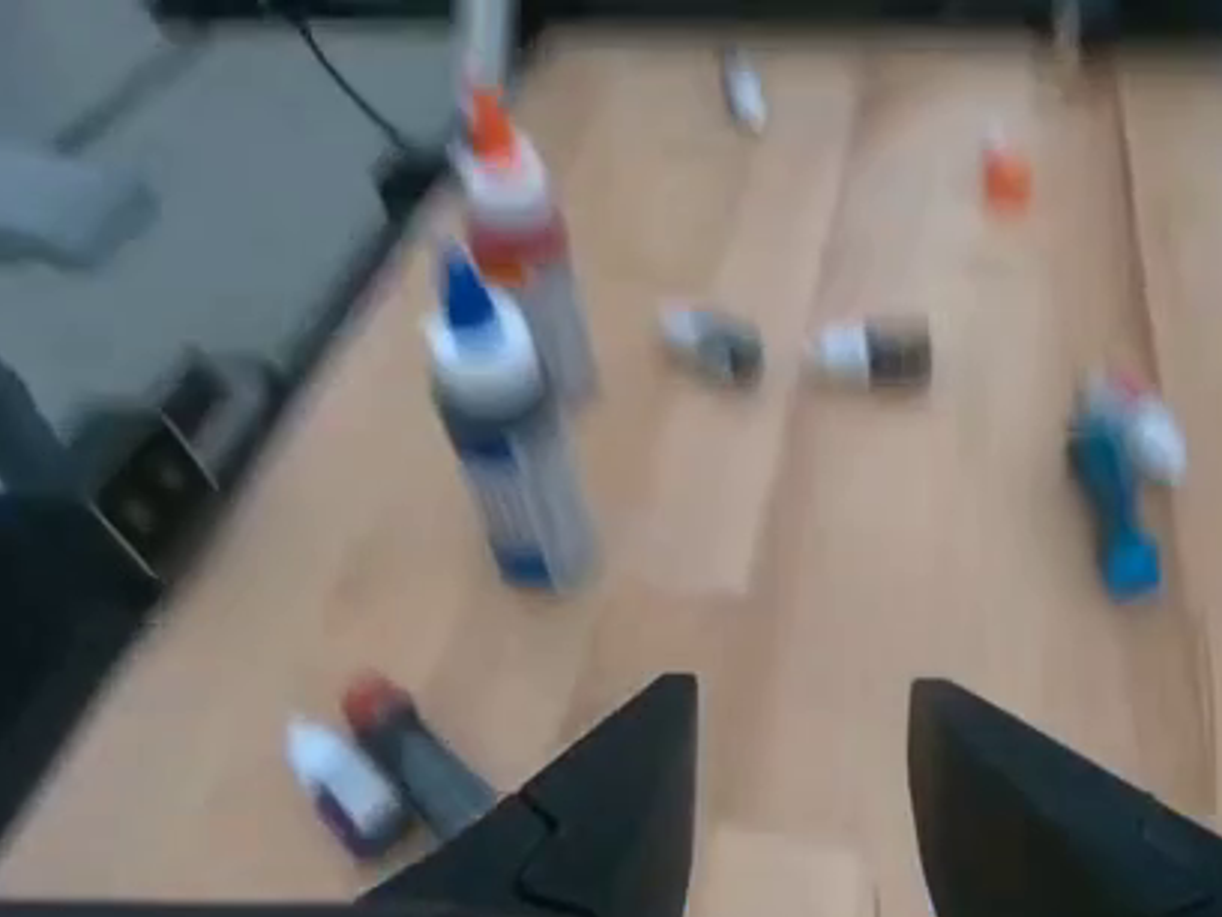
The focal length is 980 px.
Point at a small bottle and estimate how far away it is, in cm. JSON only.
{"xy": [360, 810], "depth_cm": 25.9}
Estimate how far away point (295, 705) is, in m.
0.302
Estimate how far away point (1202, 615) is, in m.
0.302
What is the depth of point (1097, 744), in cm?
27.7
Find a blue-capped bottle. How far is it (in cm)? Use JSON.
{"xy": [507, 433], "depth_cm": 27.2}
